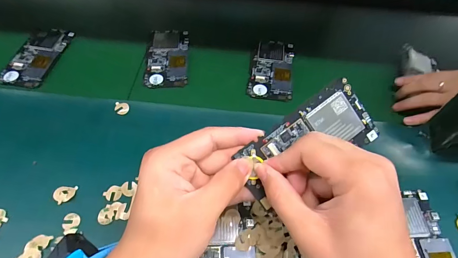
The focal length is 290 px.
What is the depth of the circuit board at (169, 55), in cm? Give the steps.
Edges: (166, 30), (166, 87)
True span ~ 8.9 cm
Apparent span = 87 - 30 = 57 px
Depth = focal length * true span / apparent span = 290 * 8.9 / 57 = 45.3 cm
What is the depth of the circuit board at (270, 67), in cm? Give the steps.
Edges: (271, 40), (271, 99)
True span ~ 9.1 cm
Apparent span = 99 - 40 = 59 px
Depth = focal length * true span / apparent span = 290 * 9.1 / 59 = 44.7 cm
